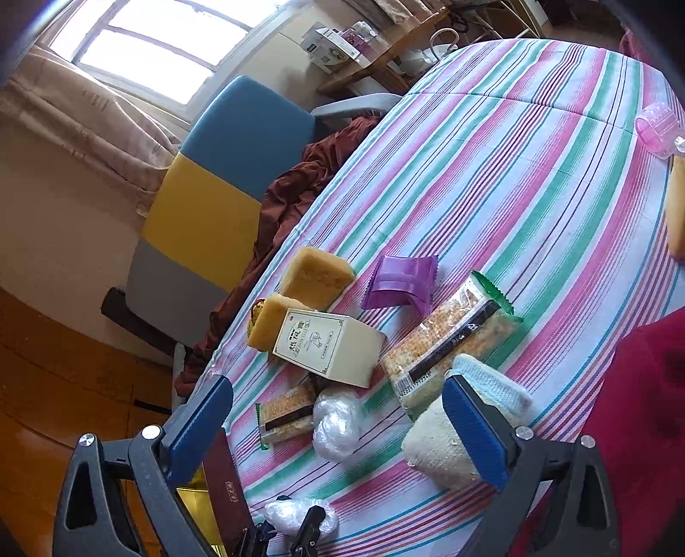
Seen from the camera, pixel (x=443, y=446) lies at a depth of 11.3 centimeters.
Seen from the camera, pixel (x=353, y=278) lies at a depth of 29.2 centimeters.
Seen from the camera, pixel (x=382, y=401) lies at a depth of 20.7 centimeters.
Seen from the camera, pixel (x=483, y=258) lies at a depth of 18.5 centimeters.
Seen from the camera, pixel (x=314, y=390) lies at a depth of 25.2 centimeters.
Seen from the camera, pixel (x=197, y=256) lies at a depth of 91.6 centimeters.
